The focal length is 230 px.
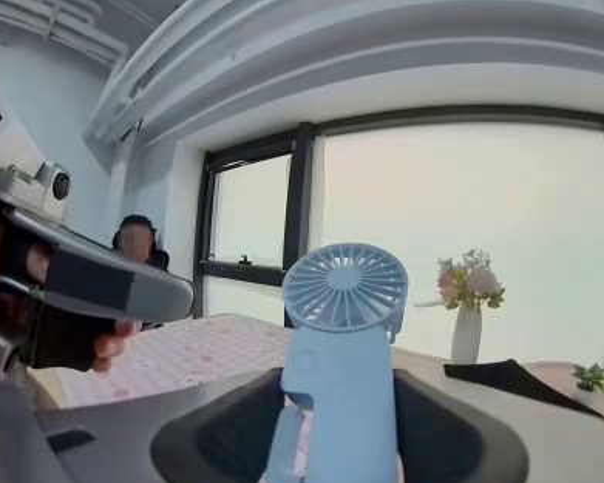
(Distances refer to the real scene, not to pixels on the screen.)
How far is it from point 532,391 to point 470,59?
1099 mm

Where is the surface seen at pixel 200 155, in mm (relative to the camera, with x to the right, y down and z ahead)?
(-834, -699, 1819)

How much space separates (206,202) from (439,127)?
1.681 m

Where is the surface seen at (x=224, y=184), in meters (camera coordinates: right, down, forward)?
(-0.603, -0.443, 1.795)

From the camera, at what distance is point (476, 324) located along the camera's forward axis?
467 mm

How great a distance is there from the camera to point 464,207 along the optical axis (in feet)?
2.972

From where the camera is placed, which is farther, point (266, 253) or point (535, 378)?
point (266, 253)

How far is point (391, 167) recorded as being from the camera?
111.9 centimetres

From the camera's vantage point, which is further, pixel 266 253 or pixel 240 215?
pixel 240 215

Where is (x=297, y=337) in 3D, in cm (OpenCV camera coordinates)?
(-0.3, 4.3, 10.1)

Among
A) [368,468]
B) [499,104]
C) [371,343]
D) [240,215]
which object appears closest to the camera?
[368,468]

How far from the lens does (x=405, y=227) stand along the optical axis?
3.462 feet

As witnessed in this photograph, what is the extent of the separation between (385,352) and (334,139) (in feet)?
4.591

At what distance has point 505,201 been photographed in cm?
80.0

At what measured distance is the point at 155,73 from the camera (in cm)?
117.8

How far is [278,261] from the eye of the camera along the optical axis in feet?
4.806

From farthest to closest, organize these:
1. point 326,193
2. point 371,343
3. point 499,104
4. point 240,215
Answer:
point 240,215, point 326,193, point 499,104, point 371,343

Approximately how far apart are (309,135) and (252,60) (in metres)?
0.522

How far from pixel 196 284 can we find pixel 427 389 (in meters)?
1.964

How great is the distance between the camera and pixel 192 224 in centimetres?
178.9

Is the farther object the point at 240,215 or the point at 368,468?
the point at 240,215

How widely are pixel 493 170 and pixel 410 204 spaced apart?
1.415ft

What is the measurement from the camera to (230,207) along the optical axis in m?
1.742
